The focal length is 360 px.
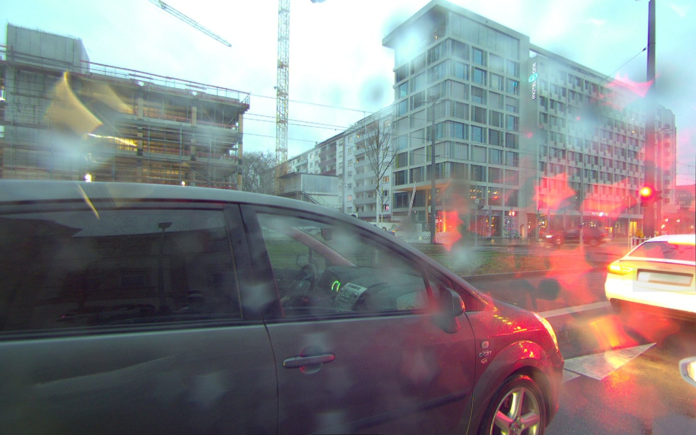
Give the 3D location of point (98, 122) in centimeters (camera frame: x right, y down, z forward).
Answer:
(-2747, -1019, 3889)

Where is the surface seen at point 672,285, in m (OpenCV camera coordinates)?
(4.50, 0.88, 4.99)

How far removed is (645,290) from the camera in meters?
5.20

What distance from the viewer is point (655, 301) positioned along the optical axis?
16.7ft

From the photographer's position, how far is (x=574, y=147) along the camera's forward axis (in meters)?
68.9

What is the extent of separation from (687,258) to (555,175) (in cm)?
7029

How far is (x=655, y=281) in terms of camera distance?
5167mm

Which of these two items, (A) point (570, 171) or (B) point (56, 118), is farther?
(A) point (570, 171)

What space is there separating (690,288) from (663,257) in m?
0.50

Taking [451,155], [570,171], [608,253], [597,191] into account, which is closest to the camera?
[608,253]

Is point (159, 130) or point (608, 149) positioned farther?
point (608, 149)

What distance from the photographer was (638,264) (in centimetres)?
534

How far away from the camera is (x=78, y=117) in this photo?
36344 millimetres

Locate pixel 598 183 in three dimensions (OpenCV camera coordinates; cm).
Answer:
(5092, -733, 7342)

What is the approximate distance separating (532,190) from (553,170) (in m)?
6.80

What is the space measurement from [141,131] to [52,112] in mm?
9128

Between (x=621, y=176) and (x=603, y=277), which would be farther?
(x=621, y=176)

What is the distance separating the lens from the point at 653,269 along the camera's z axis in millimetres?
5211

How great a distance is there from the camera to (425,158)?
58977 mm

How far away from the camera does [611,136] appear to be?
76.4 metres

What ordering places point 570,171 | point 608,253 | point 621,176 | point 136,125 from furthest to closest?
point 621,176, point 570,171, point 136,125, point 608,253

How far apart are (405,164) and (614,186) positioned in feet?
163

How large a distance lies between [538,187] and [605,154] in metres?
24.1
